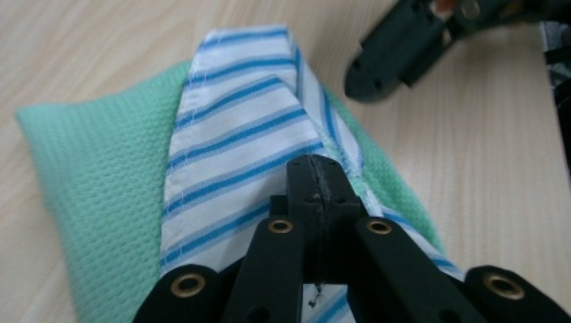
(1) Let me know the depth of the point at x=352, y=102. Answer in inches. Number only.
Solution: 6.5
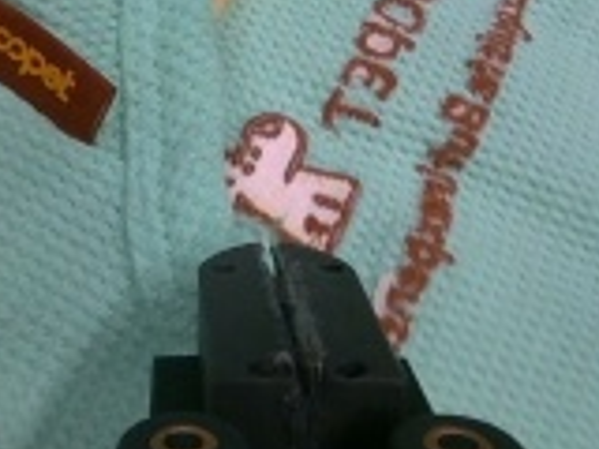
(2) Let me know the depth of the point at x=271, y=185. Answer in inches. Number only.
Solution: 5.3
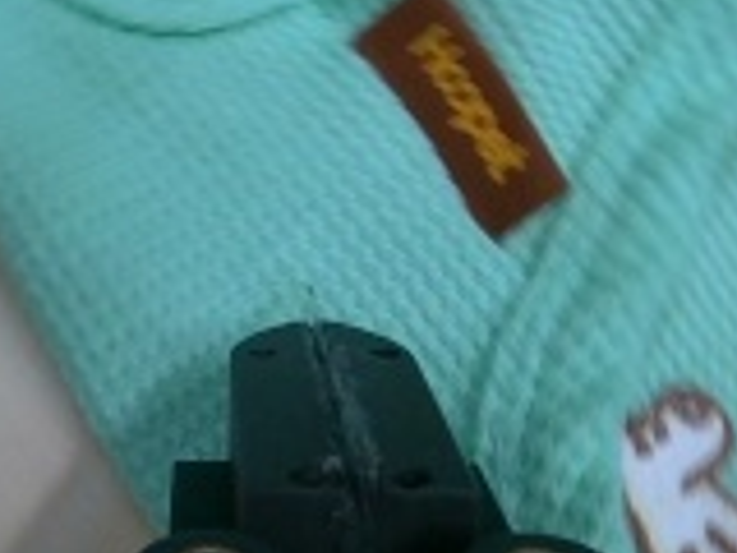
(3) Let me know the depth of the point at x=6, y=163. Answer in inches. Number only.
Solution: 4.6
